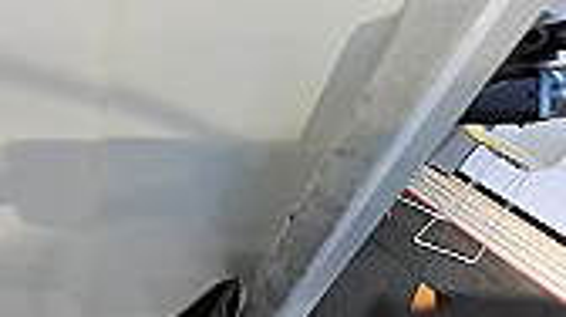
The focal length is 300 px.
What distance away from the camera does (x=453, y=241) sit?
2241 millimetres

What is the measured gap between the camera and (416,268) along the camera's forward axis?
1761 millimetres

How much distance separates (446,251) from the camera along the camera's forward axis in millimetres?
2069

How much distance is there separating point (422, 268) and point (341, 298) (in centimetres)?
71.0

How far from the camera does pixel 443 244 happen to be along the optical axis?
2125mm

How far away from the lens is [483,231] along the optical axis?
2.527 meters

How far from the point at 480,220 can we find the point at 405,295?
1570mm

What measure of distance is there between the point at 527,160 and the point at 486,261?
3.008 feet

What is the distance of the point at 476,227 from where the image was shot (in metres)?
2.562

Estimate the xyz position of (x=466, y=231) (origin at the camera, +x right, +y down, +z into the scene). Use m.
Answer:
(1.539, 0.529, 2.468)

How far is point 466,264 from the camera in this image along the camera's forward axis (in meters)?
2.013

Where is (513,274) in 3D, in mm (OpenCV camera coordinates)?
(1675, 773, 2142)

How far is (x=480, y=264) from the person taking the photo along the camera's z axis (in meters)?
2.082

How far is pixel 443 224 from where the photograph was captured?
7.897ft

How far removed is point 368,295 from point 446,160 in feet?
7.495

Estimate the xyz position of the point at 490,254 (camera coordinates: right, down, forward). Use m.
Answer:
(1.594, 0.665, 2.268)
